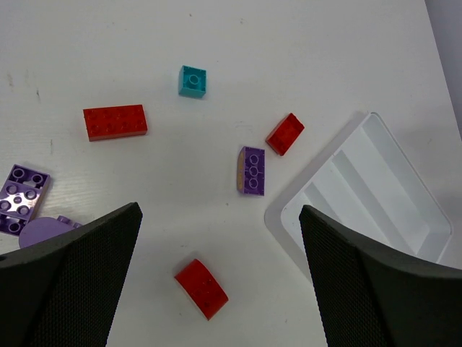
Question: Along the approach vector, what's the offset from the TCP to the purple studded brick at (40,229)?
Answer: Roughly 0.041 m

Question: Is the purple studded lego at (23,191) less than 0.3 m from where the fingers end?
Answer: Yes

Question: How should I move, left or right, to get my gripper in line with the purple studded brick at (40,229)?
Answer: Left

